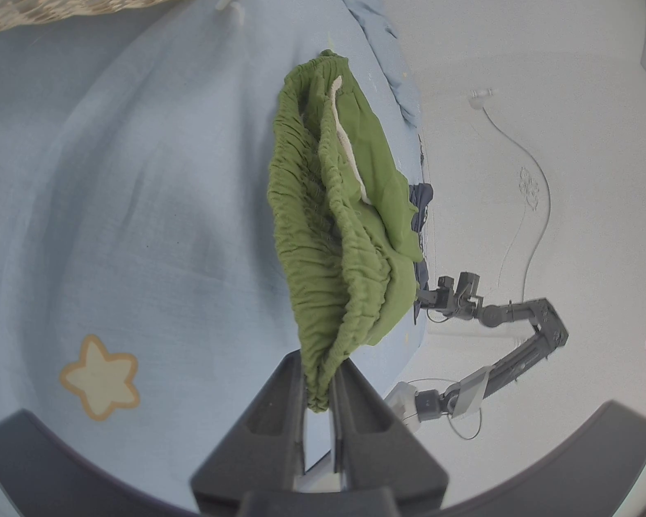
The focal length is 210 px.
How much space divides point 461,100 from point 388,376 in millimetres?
1531

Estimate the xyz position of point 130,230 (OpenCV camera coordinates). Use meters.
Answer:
(-0.081, -0.010, 0.070)

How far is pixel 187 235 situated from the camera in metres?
0.093

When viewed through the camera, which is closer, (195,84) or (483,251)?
(195,84)

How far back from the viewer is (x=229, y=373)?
0.110 m

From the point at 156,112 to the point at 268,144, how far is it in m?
0.079

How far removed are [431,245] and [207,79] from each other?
107.5 cm

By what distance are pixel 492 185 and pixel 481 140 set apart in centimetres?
28.9

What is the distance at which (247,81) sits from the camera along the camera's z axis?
115mm

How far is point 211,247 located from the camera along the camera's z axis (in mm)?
104

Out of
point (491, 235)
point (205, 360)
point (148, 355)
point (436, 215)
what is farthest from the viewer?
point (436, 215)

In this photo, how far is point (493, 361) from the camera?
2.404 ft

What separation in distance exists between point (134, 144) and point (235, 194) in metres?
0.061

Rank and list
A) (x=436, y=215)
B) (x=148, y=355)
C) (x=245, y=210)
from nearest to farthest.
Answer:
(x=148, y=355)
(x=245, y=210)
(x=436, y=215)

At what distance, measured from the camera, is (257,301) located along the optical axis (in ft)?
0.429

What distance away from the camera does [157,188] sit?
0.257 ft

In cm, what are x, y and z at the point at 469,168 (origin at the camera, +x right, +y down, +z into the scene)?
(77.1, -45.3, 92.2)

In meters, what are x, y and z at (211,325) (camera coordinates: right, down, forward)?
(-0.059, 0.036, 0.103)

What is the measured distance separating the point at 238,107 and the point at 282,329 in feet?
0.510

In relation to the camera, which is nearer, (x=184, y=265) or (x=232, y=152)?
(x=184, y=265)

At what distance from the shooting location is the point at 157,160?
76 millimetres

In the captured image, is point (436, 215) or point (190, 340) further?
point (436, 215)

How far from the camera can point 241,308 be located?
120 mm
